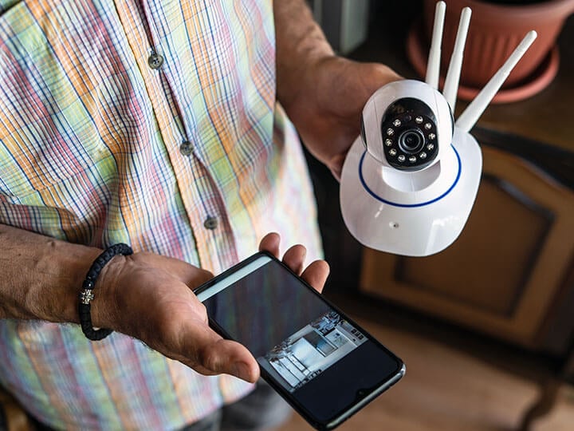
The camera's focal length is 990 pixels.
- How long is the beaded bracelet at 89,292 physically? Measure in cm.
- 6.7 centimeters
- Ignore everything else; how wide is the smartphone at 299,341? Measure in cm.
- 7.4 centimeters
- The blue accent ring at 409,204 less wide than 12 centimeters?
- Yes
